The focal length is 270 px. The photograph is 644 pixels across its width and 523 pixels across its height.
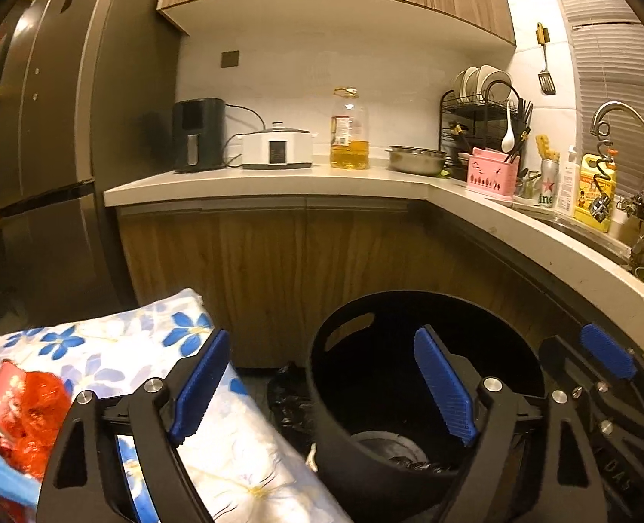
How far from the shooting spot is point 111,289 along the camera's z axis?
0.659 metres

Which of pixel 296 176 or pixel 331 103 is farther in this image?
pixel 331 103

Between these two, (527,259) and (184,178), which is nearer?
(527,259)

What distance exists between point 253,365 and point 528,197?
1.278 metres

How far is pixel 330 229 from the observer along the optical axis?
74.0 cm

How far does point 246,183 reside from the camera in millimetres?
656

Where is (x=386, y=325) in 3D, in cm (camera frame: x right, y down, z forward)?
(8.0, 8.0, 31.6)

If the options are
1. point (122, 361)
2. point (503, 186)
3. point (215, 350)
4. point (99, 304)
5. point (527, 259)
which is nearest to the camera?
point (215, 350)

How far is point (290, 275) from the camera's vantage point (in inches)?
30.97

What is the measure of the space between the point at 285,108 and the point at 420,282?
0.937m

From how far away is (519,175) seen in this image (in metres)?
0.826

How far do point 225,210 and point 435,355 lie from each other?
2.290ft

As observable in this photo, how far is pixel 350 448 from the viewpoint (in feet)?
0.447

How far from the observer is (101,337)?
28.7 cm

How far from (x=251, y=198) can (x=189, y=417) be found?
26.57 inches

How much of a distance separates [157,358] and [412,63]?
1.478 metres

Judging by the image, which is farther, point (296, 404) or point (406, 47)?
point (406, 47)

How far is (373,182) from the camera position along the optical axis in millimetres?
680

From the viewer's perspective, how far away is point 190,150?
834 mm

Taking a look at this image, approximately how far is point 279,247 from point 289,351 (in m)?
0.405

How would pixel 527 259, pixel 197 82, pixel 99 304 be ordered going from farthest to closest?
pixel 197 82, pixel 99 304, pixel 527 259

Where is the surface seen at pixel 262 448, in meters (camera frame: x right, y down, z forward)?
(-0.055, 0.172, 0.197)

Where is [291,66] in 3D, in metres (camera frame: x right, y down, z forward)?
(-0.139, -0.899, 0.979)
